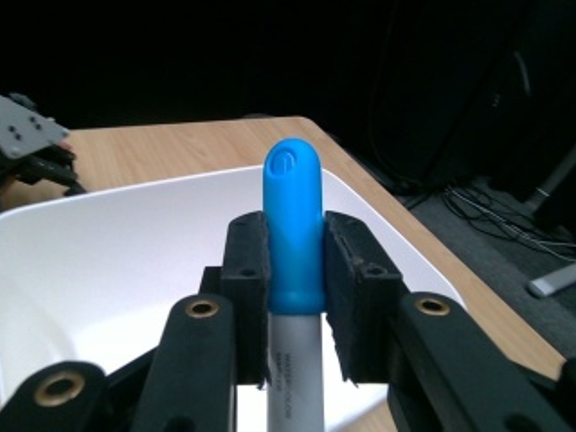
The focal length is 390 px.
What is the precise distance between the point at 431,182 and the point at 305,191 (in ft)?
5.971

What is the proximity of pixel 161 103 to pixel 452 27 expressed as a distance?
1.057 meters

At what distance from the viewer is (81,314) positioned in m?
0.290

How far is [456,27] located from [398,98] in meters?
0.310

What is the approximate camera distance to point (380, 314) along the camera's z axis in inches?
2.93

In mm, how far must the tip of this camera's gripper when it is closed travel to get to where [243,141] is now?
517

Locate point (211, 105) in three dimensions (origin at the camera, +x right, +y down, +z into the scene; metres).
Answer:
(-0.293, -0.422, 1.474)

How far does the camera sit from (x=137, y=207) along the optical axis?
0.259 meters

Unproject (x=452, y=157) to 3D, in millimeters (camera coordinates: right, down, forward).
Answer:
(713, -255, 1750)

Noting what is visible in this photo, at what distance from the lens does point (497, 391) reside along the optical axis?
5.2 centimetres

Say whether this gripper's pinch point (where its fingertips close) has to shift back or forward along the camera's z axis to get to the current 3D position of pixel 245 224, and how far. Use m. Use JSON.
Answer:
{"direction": "back", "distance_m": 0.018}

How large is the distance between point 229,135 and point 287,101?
1105 millimetres

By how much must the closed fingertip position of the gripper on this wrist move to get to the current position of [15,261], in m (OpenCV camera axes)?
(-0.164, 0.021, 0.109)

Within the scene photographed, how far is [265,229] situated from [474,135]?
72.30 inches

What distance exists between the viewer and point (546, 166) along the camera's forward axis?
79.98 inches

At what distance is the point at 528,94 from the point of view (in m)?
1.616

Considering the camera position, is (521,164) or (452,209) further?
(521,164)

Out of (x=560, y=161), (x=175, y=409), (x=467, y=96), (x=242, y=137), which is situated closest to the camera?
(x=175, y=409)

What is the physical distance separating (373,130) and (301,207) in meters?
1.706

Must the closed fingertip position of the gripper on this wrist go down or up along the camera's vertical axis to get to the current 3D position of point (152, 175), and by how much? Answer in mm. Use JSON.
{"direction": "up", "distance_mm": 58}

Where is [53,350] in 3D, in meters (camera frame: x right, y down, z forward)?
(-0.177, 0.101, 0.282)

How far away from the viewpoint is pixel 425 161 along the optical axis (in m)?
1.716

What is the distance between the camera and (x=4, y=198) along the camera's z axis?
39.4cm

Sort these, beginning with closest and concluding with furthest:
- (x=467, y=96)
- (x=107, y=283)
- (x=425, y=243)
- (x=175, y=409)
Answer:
(x=175, y=409)
(x=107, y=283)
(x=425, y=243)
(x=467, y=96)

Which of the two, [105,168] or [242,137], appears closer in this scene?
[105,168]

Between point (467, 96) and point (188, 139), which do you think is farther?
point (467, 96)

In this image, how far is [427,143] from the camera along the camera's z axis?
166.9 cm
